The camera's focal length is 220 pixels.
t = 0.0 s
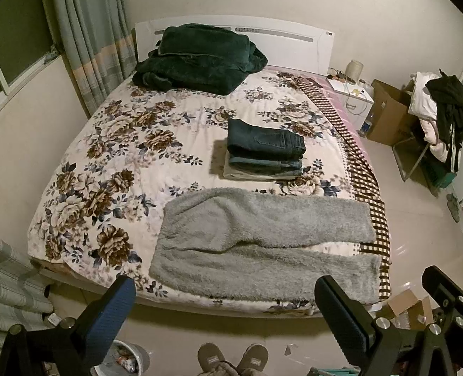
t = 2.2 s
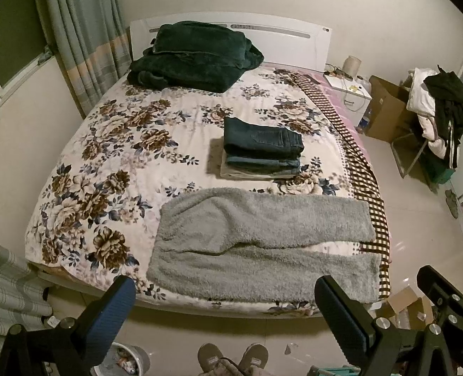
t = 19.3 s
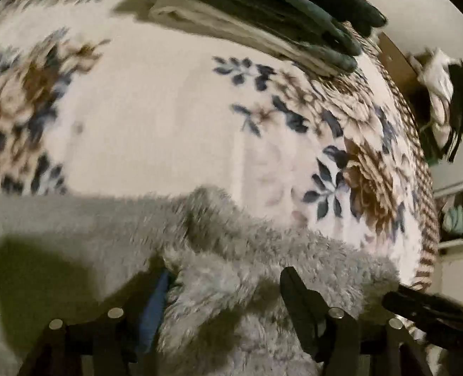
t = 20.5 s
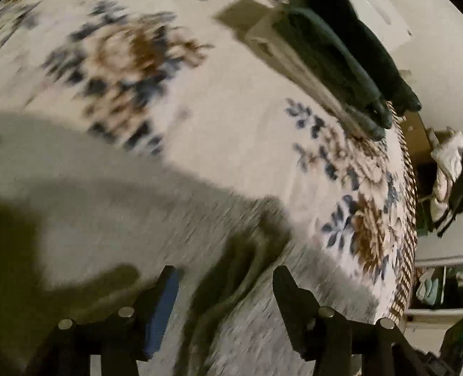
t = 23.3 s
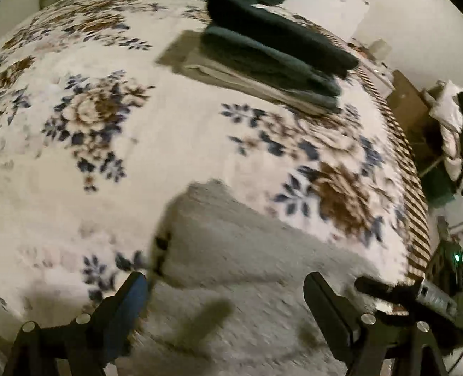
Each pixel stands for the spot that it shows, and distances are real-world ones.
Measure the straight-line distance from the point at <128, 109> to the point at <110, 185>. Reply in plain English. A straight line from the point at <128, 109> to the point at <110, 185> would be 15.3 centimeters long.
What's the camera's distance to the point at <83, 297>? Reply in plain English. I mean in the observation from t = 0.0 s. The depth of the point at <83, 297> is 96.3 centimeters.
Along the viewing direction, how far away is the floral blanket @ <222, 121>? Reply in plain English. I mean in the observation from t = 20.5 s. The floral blanket @ <222, 121> is at a depth of 25.0 centimeters.
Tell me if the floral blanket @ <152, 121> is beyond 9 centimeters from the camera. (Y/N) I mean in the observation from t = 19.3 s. Y
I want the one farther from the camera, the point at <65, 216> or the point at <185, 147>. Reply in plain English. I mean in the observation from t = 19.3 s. Of the point at <65, 216> and the point at <185, 147>, the more remote from the camera is the point at <185, 147>.
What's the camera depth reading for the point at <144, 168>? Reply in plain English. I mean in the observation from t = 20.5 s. The point at <144, 168> is at a depth of 19.0 centimeters.
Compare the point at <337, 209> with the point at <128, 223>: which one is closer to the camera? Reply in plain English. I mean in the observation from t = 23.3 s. Looking at the point at <337, 209> and the point at <128, 223>, what sits nearer the lens is the point at <128, 223>.
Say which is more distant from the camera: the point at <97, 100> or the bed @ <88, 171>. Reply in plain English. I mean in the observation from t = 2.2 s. Between the bed @ <88, 171> and the point at <97, 100>, the one that lies farther from the camera is the point at <97, 100>.
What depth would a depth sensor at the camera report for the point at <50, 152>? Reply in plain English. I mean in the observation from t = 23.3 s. The range from the camera to the point at <50, 152> is 26.2 centimeters.
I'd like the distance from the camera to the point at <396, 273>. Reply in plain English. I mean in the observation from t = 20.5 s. The distance between the lens and the point at <396, 273> is 43.4 centimeters.
